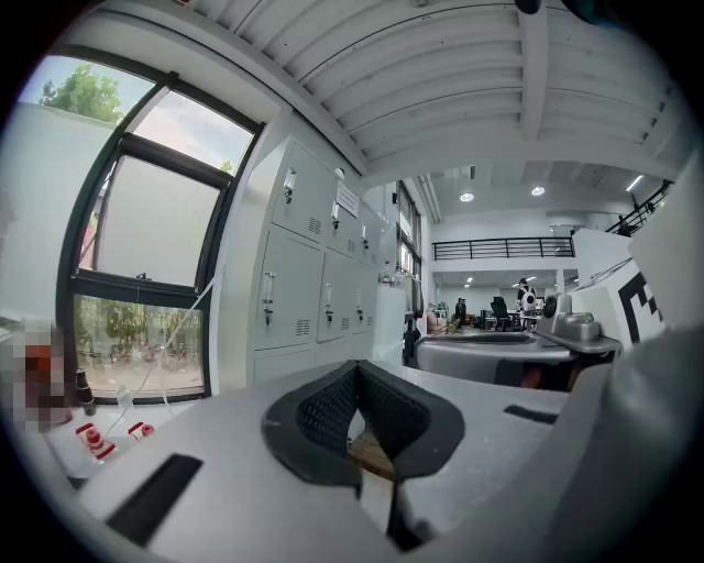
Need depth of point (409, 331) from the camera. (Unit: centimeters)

244 cm

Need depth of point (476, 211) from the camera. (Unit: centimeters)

523 cm

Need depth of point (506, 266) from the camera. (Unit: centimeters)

460 cm

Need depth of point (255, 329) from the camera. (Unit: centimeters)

49 cm

